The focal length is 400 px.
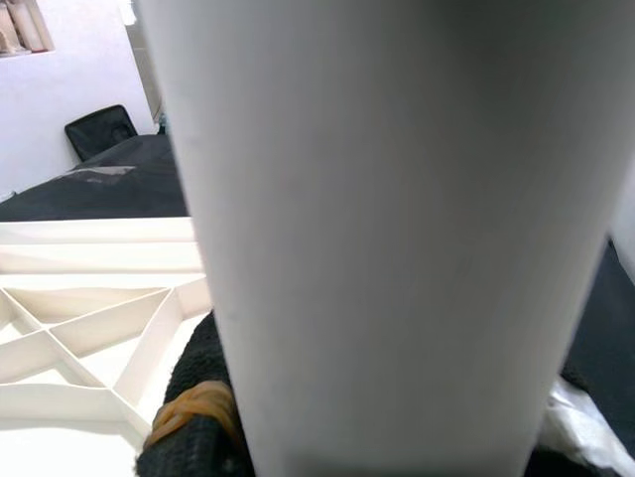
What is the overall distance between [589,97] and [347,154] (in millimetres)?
29

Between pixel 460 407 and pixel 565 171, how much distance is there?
0.038 metres

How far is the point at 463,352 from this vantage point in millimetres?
58

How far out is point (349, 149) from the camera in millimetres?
48

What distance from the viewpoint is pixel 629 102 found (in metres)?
0.049

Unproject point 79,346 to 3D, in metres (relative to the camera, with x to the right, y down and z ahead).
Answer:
(-0.193, 0.091, 0.323)

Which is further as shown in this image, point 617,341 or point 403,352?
point 617,341

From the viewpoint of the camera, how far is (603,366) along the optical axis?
269mm

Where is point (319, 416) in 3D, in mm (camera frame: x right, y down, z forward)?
(0, 30, 65)

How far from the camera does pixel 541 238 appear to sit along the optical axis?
52 mm

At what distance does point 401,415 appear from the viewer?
6.3cm

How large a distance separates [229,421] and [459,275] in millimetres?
47

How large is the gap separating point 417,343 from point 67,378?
331 mm

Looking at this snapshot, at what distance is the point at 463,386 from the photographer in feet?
0.198

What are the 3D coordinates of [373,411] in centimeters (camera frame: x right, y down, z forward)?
(0.9, 2.8, 6.3)

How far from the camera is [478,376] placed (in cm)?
6.0

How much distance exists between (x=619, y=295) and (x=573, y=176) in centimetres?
35.1

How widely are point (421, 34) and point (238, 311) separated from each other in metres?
0.046

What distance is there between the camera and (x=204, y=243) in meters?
0.063

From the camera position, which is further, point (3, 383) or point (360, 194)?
point (3, 383)

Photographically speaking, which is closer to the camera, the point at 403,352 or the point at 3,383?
the point at 403,352
